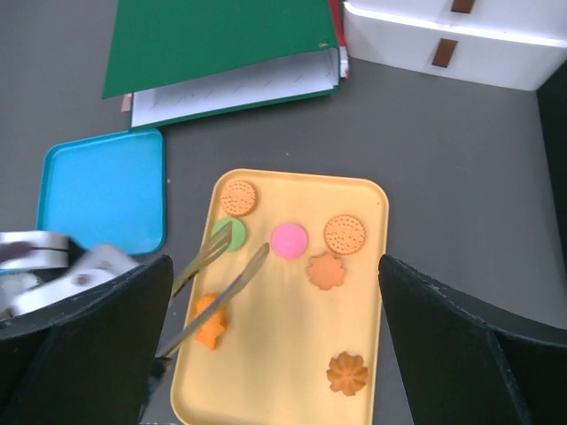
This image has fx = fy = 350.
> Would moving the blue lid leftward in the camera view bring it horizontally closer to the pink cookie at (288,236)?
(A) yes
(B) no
(B) no
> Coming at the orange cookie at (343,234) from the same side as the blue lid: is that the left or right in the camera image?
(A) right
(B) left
(B) left
